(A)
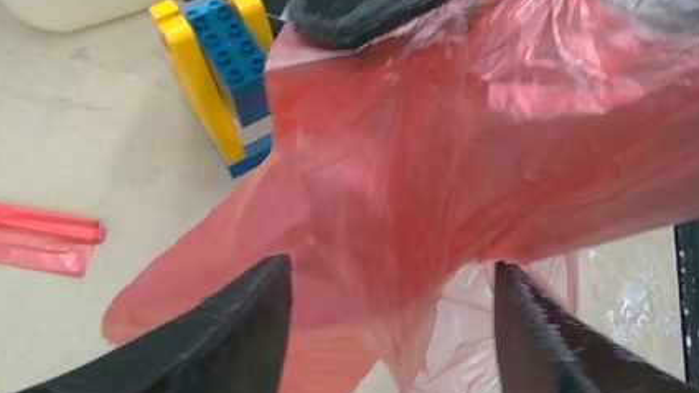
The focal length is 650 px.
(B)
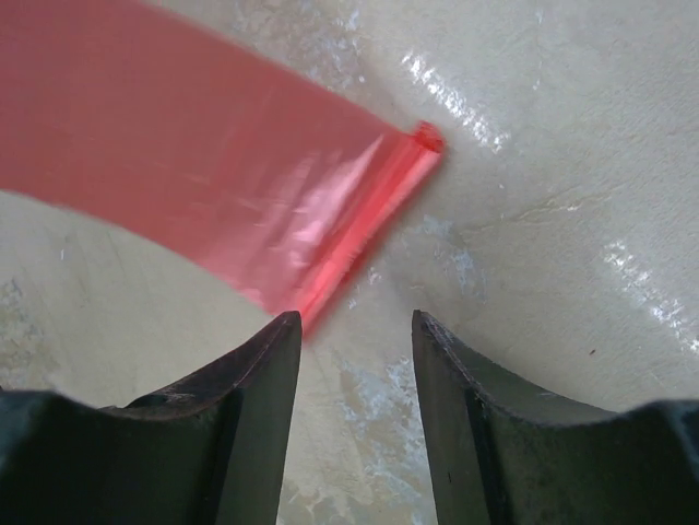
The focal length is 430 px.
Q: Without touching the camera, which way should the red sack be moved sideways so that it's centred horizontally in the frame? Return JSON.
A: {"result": "right"}
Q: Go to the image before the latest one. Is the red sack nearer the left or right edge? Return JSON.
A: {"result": "right"}
